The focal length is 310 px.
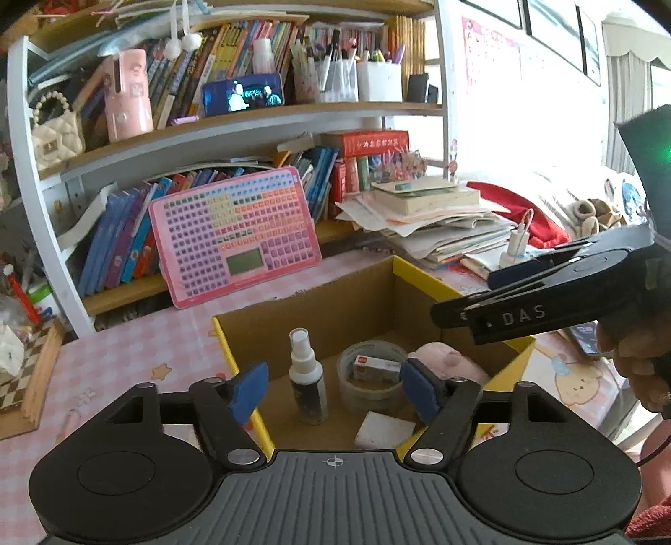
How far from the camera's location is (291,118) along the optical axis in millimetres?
632

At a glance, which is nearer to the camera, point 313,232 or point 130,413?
point 130,413

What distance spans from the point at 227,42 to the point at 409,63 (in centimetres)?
44.9

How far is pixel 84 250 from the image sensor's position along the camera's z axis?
0.501 metres

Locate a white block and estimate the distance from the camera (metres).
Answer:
[384,430], 0.280 metres

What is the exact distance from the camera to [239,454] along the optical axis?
0.060 meters

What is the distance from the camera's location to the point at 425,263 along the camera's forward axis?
61.7 cm

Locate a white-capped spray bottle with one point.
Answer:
(308, 377)

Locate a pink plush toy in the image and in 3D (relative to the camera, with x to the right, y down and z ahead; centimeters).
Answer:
(445, 363), at (9.2, 6.3, 25.0)

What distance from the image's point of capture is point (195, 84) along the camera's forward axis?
475mm

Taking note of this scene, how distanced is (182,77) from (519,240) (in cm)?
73.5

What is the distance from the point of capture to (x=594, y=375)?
1.044 ft

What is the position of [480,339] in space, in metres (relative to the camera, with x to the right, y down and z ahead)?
(0.070, 0.024, 0.140)

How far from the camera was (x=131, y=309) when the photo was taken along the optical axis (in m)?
0.555

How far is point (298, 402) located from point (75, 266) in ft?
1.867

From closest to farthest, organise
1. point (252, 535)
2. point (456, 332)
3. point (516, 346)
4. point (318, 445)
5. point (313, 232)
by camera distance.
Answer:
point (252, 535), point (516, 346), point (318, 445), point (456, 332), point (313, 232)

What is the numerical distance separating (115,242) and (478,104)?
4.589 feet

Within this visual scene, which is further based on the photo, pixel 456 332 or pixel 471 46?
pixel 471 46

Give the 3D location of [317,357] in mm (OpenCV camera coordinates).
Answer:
(-25, 89, 401)

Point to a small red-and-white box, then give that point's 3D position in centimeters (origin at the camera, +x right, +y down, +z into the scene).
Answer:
(375, 369), at (4.5, 9.2, 35.0)

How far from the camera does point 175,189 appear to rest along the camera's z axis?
1.806 feet
